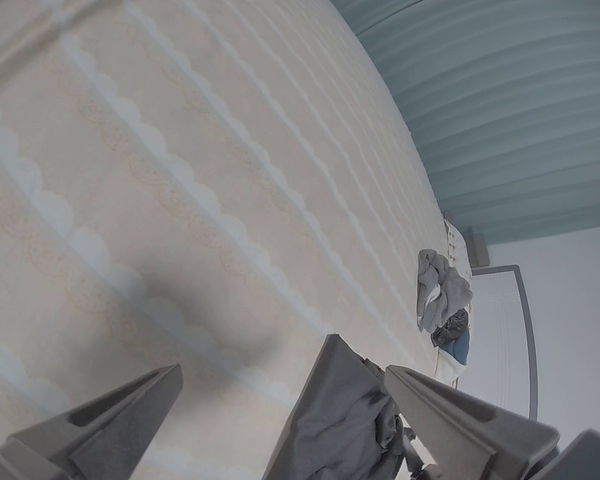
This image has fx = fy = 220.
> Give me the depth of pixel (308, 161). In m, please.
roughly 0.252 m
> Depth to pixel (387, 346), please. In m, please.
roughly 0.321 m
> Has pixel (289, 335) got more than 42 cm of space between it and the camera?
no
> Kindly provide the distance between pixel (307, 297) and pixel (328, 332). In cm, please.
roughly 4.9 cm
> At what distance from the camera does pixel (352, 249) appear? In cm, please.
roughly 28.6 cm
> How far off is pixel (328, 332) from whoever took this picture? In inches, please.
roughly 8.6 in
